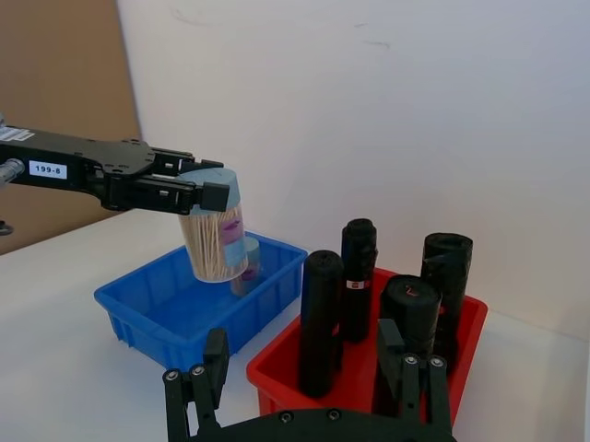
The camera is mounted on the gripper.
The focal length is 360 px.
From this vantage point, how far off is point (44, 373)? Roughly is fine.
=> ~17 inches
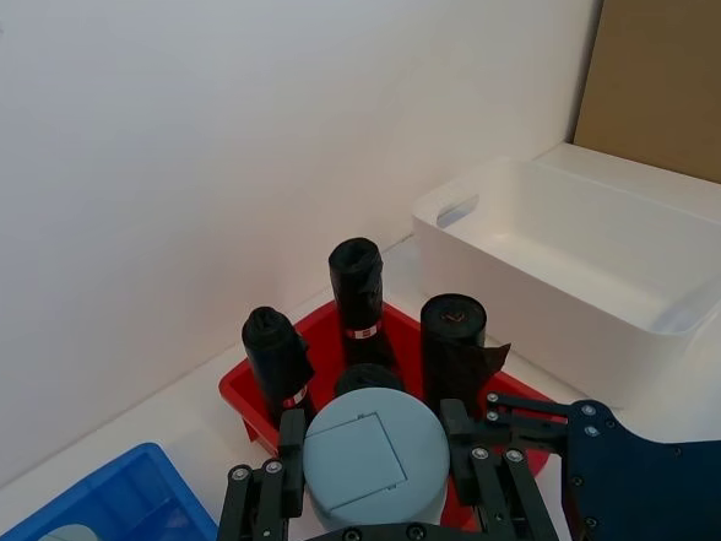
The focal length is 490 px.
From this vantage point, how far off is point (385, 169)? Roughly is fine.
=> ~24 inches
